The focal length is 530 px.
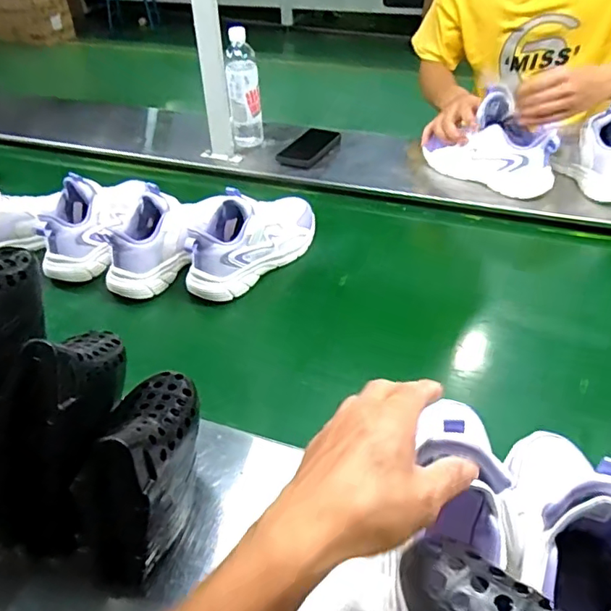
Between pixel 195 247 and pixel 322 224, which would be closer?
pixel 195 247

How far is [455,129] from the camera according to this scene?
954 millimetres

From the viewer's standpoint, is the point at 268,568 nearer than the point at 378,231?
Yes

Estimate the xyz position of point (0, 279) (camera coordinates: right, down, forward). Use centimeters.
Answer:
(-24.1, -2.1, 42.0)

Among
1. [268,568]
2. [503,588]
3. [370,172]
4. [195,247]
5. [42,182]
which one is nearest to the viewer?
[268,568]

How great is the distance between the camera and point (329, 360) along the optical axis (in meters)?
0.739

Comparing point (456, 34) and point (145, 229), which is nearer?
point (145, 229)

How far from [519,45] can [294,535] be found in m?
1.100

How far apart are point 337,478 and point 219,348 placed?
1.557 ft

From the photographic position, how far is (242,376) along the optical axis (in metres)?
0.707

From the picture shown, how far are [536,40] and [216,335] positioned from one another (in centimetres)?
85.3

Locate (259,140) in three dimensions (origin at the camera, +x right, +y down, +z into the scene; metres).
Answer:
(-0.097, -0.348, 1.127)

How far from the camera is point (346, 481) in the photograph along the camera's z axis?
0.922 feet

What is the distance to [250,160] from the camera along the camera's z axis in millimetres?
1118

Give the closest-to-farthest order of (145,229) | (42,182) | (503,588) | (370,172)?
(503,588)
(145,229)
(370,172)
(42,182)

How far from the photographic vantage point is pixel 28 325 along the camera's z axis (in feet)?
1.505

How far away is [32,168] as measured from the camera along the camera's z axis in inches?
45.11

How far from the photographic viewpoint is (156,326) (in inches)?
29.76

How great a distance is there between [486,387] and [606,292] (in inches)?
10.87

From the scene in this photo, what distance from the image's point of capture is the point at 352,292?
0.803 m

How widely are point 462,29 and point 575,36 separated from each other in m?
0.218

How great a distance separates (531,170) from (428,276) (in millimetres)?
265

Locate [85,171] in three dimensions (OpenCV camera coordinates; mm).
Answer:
(-482, -292, 1165)
